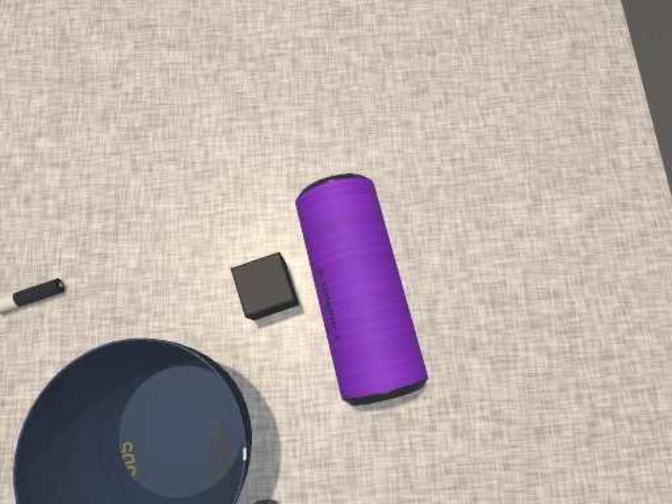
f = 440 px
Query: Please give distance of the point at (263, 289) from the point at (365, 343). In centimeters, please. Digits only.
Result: 7.2
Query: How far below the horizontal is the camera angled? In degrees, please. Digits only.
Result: 77
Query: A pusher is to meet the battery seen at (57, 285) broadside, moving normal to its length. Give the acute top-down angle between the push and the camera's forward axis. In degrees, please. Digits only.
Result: 20
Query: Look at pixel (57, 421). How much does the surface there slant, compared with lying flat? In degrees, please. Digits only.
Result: 82
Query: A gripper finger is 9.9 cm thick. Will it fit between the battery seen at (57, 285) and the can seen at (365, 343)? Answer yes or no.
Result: Yes.
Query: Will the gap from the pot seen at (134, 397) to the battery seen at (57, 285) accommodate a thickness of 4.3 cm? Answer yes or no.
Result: Yes.
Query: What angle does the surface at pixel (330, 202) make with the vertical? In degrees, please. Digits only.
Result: 77
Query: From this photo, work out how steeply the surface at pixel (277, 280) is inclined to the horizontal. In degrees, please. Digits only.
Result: 0
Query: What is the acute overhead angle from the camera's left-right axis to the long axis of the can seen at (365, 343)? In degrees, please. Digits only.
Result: 76
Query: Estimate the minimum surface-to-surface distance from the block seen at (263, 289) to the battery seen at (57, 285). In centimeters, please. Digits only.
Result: 12.0
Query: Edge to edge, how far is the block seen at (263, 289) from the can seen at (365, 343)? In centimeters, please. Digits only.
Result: 1.3
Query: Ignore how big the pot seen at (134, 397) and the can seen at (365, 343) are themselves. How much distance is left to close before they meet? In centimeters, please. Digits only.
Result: 5.3
